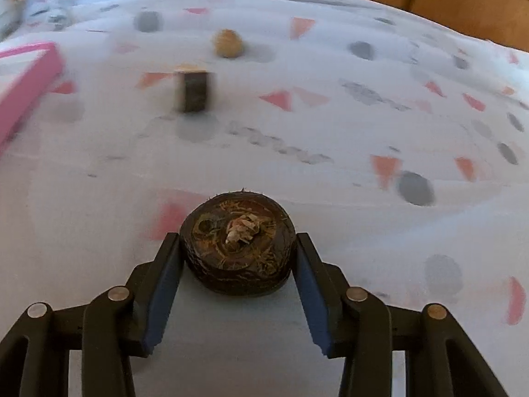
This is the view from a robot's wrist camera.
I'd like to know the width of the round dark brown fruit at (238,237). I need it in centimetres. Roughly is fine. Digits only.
4
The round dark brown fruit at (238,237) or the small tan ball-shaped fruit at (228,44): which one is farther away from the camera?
small tan ball-shaped fruit
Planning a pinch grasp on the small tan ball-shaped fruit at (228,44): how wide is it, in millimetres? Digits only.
27
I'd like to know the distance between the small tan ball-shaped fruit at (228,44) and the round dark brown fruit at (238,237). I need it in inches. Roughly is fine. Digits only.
8
